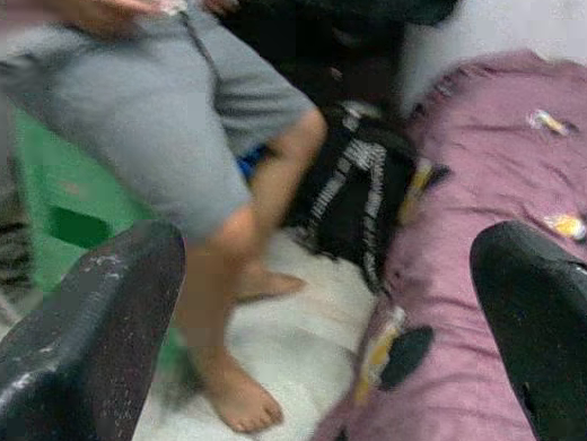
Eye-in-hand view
camera to the point at [175, 196] distance pls
[cm] Return JSON.

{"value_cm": 62.3}

distance from camera to the point at [422, 277] in cm? Return JSON.

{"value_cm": 66.9}

At what distance from the camera does the point at [364, 117] appear in cm? Return JSON.

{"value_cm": 117.4}

How far is it from the point at [280, 123] over to the point at [364, 117] in cm? Return JSON.

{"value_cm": 34.6}

